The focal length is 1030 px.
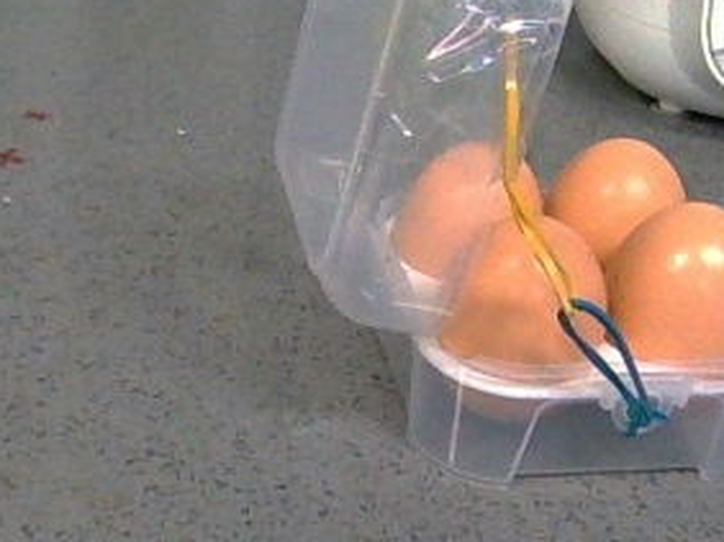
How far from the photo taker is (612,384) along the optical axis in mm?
250

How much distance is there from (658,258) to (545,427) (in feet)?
0.172

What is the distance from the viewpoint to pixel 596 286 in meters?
0.261

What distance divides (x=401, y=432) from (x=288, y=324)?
6.1 cm

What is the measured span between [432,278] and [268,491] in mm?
66

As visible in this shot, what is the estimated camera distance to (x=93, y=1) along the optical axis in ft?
2.114

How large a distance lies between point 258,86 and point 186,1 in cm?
17.8

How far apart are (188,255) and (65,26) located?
28.9 centimetres

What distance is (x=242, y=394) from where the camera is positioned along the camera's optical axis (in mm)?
286

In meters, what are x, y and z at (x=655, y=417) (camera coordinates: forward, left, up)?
(0.254, -0.070, -0.035)

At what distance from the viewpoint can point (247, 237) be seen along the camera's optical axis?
0.371 m

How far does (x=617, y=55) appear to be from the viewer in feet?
1.761

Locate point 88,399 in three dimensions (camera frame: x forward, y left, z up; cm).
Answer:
(27.6, 7.6, -3.6)

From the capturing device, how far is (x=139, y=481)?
0.249 meters

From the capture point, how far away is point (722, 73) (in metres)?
0.481

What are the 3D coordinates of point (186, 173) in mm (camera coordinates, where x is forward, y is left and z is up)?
(416, 72, 39)

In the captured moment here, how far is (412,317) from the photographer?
0.847 feet
